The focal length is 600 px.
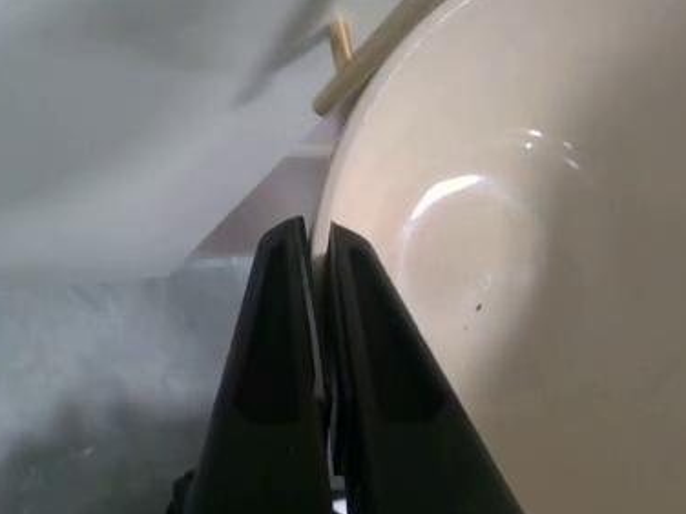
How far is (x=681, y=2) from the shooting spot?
146mm

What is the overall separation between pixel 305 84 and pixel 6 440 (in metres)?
0.572

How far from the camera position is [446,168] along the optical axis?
0.169m

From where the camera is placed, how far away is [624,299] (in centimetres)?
18.5

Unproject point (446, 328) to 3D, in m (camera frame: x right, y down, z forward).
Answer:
(0.029, 0.020, 0.173)

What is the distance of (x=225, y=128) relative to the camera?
34.8cm

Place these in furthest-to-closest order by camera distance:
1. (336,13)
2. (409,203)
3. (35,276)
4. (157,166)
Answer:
(35,276), (157,166), (336,13), (409,203)

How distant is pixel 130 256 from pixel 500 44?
0.501 m

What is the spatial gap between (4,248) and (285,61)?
0.326 metres

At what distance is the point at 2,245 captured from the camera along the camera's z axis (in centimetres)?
46.0

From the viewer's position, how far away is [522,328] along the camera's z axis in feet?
0.593

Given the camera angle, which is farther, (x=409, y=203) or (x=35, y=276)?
(x=35, y=276)

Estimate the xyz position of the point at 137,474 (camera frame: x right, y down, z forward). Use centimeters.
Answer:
(-25.4, 27.0, 70.4)

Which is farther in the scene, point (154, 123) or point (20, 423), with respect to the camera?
point (20, 423)

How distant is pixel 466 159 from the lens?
6.71 inches

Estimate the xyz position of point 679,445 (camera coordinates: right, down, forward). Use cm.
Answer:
(8.9, 5.0, 16.8)

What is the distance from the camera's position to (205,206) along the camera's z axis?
1.586 feet

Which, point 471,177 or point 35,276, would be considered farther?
point 35,276

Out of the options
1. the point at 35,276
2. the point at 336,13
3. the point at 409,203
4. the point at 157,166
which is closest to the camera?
the point at 409,203

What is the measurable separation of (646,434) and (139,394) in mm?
667

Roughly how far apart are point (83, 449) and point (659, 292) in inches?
26.62

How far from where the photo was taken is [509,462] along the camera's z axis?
16.4 cm

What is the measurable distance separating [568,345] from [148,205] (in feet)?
1.139
